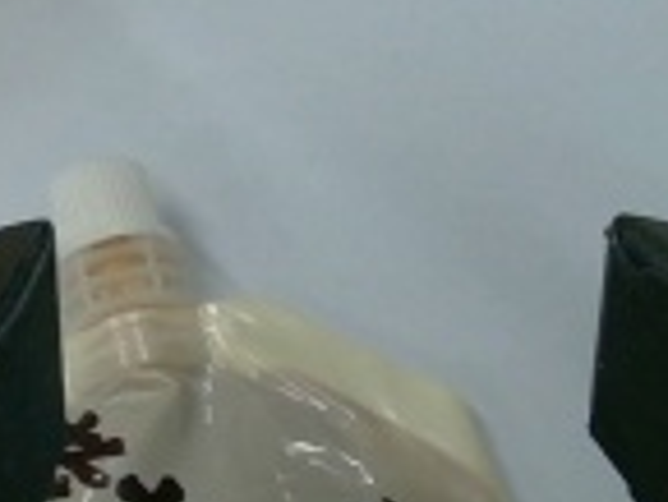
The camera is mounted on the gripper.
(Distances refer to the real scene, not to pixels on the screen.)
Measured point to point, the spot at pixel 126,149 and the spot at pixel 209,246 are 0.027 m apart.
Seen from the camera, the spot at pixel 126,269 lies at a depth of 0.149 m.
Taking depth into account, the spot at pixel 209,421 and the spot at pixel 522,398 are 0.048 m apart.
